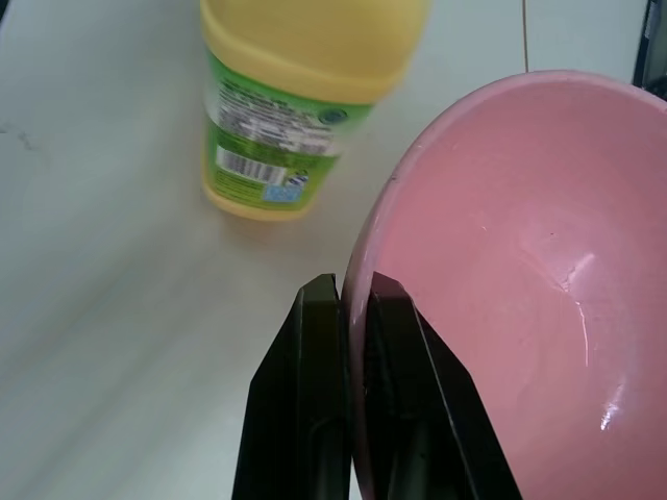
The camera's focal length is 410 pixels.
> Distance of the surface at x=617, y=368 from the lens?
149 millimetres
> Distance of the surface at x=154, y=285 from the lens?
194 millimetres
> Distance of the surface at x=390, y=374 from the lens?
63 millimetres
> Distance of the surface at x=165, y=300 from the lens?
193 millimetres
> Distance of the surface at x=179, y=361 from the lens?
189 millimetres
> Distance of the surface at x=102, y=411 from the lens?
177 millimetres
